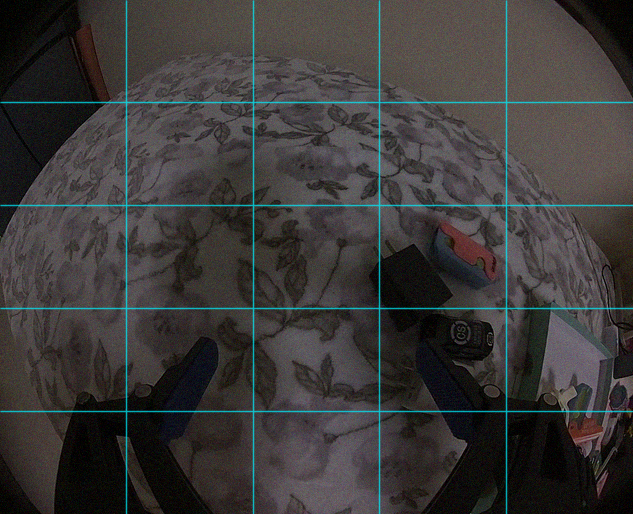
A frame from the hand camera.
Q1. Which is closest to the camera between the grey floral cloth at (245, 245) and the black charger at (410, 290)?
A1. black charger

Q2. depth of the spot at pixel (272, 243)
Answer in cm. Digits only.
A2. 19.3

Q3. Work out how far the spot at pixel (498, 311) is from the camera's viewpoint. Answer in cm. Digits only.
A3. 18.5

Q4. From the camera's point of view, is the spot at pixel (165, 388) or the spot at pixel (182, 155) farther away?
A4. spot at pixel (182, 155)

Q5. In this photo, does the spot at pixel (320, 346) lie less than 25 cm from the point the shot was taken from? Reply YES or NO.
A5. YES

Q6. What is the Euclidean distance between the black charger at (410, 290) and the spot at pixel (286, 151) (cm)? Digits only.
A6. 17.5

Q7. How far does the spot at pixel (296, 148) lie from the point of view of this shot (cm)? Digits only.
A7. 22.3

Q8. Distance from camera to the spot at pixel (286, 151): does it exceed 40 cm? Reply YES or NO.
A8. NO

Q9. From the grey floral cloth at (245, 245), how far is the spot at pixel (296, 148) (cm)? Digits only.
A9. 11.4

